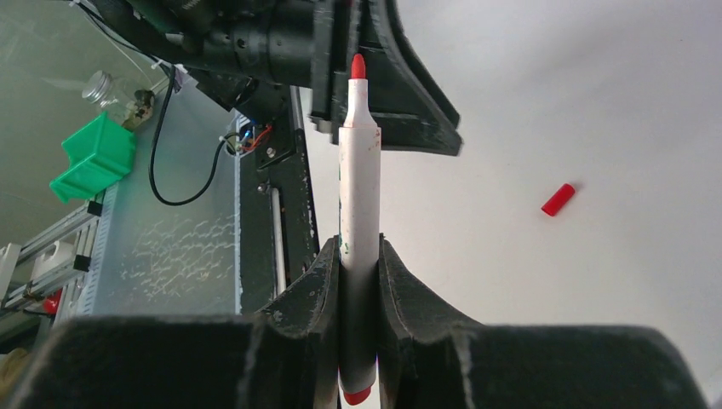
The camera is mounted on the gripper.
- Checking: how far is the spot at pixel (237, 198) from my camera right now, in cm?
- 55.1 cm
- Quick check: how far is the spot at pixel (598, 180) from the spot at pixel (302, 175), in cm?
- 34.4 cm
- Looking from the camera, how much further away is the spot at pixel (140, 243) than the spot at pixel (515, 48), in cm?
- 22.2 cm
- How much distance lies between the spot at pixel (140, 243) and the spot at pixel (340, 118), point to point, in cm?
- 56.9 cm
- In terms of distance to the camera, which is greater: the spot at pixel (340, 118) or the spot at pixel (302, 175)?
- the spot at pixel (302, 175)
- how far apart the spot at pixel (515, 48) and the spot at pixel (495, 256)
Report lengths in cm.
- 24.5 cm
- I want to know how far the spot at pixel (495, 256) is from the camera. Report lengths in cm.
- 33.7 cm
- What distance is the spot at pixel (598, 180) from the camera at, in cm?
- 31.9 cm
